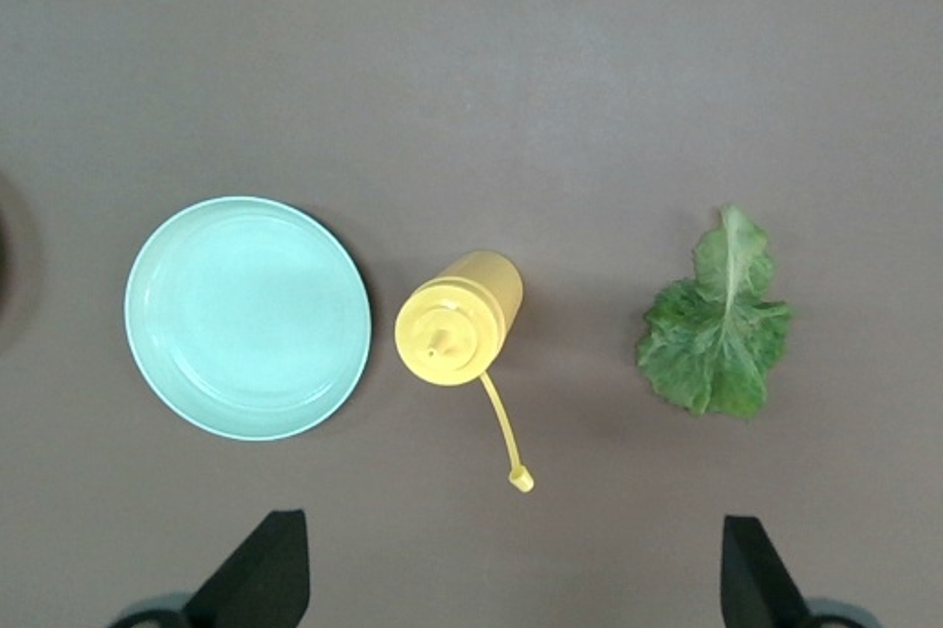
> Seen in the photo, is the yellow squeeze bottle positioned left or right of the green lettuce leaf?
left
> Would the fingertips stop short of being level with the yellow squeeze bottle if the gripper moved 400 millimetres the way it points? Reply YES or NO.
NO
